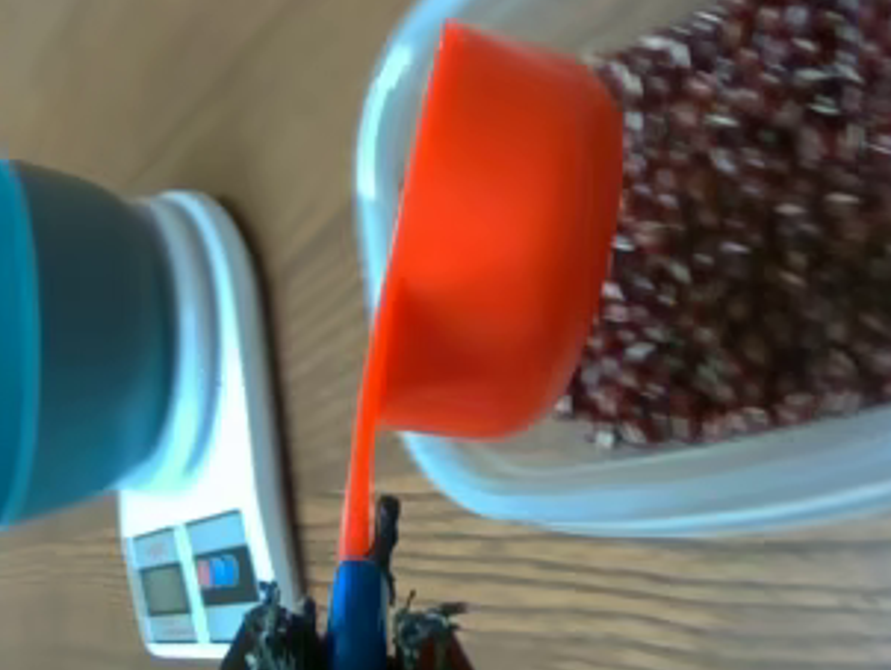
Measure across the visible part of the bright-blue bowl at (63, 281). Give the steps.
True span ≈ 13.8 cm
Edge pixels: (63, 175), (63, 506)
Span in the image = 506 - 175 = 331 px
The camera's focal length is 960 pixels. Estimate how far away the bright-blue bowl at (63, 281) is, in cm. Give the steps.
Depth = focal length × true span / span in the image = 960 × 13.8 / 331 = 40.0 cm
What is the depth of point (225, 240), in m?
0.426
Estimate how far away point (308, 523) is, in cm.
39.3
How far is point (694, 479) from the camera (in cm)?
15.5
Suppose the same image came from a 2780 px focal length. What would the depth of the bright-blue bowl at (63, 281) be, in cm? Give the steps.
Depth = focal length × true span / span in the image = 2780 × 13.8 / 331 = 115.9 cm
